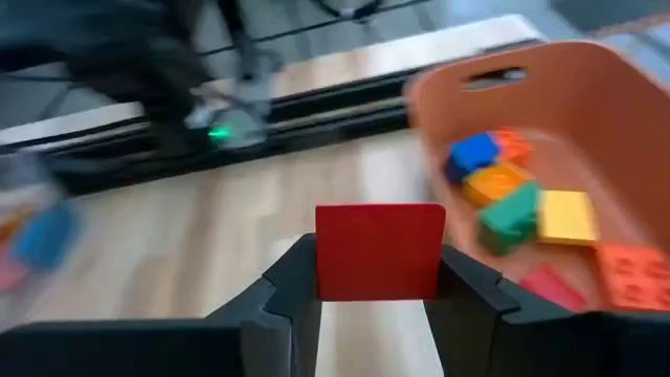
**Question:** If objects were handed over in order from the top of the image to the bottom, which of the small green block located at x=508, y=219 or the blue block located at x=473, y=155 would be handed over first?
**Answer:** The blue block.

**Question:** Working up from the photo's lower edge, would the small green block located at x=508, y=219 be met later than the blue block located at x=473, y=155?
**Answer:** No.

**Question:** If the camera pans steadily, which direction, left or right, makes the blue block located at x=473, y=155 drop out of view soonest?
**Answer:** Left.

